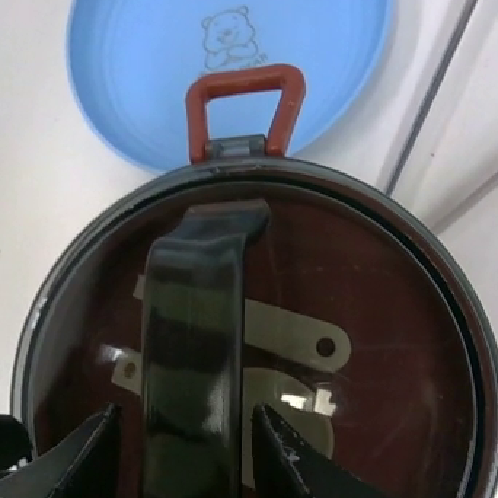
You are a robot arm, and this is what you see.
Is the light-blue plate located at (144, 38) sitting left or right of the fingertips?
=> left
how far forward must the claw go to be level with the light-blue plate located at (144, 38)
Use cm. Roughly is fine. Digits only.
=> 31
